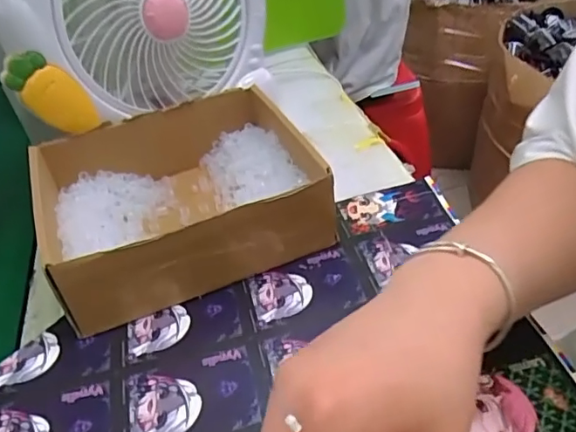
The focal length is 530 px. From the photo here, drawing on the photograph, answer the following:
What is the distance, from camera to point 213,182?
1.642 feet

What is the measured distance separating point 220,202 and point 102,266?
15.5 centimetres

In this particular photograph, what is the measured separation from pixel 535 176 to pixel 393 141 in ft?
2.818

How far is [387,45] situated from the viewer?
105.2 centimetres

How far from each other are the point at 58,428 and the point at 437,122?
4.600 ft

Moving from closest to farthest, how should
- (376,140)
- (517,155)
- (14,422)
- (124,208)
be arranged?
1. (14,422)
2. (517,155)
3. (124,208)
4. (376,140)

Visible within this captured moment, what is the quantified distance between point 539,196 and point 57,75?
376mm

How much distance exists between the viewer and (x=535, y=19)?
1243 mm

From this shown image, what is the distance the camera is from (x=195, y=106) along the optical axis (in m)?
0.481

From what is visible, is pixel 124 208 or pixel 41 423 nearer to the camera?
pixel 41 423

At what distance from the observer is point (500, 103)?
1.248 m

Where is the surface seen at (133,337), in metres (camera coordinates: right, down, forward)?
(-0.110, 0.086, 0.379)

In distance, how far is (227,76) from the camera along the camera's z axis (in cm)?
54.9

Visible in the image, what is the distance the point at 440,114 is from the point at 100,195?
1240mm

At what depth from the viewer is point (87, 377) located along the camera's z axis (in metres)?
0.355

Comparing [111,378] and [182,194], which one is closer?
[111,378]

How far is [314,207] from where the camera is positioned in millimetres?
395

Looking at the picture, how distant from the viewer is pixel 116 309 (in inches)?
14.71

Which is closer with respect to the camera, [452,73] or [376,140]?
[376,140]

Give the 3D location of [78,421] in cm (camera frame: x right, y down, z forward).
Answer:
(-13.1, 12.9, 33.4)

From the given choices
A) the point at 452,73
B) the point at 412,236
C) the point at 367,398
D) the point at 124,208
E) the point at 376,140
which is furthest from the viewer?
the point at 452,73

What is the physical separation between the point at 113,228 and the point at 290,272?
156 millimetres

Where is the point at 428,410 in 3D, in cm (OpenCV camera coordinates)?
(5.3, 7.3, 20.0)
